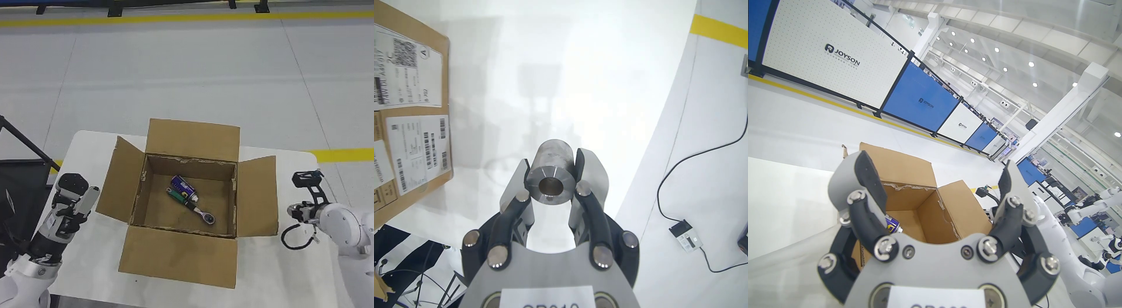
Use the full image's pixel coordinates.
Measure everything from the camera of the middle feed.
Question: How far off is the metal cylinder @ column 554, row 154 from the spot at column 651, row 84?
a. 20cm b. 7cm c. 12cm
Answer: a

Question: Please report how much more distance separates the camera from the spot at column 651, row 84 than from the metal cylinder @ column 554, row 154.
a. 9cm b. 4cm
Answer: a

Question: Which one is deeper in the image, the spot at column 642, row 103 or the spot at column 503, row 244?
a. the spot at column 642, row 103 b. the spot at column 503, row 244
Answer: a

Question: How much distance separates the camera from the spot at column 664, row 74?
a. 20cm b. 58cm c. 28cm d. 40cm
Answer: a

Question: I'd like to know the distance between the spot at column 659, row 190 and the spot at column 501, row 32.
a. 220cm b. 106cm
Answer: b

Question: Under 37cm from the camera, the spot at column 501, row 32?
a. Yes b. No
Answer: a

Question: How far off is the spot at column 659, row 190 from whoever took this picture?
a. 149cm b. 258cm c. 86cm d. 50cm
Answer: c

